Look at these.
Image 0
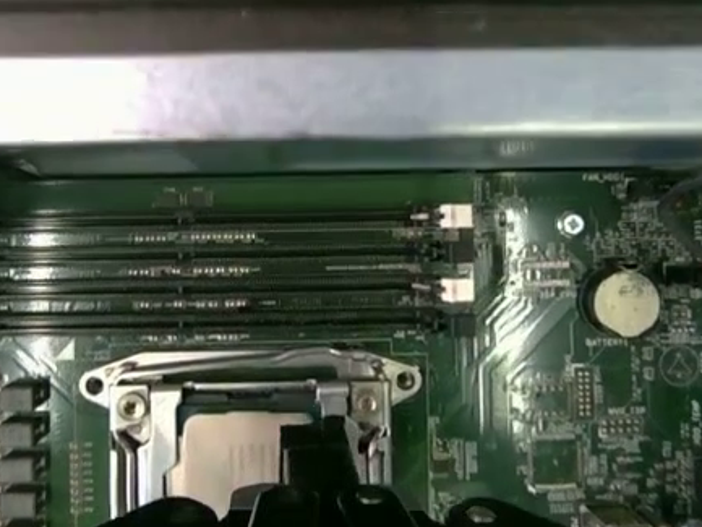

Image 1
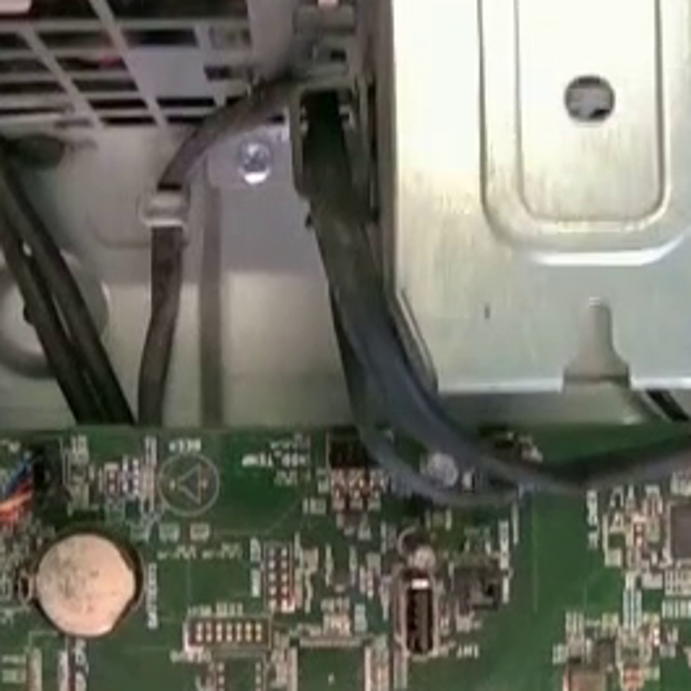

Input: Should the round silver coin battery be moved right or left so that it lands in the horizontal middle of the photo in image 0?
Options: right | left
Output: left
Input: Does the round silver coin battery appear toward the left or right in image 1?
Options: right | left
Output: left
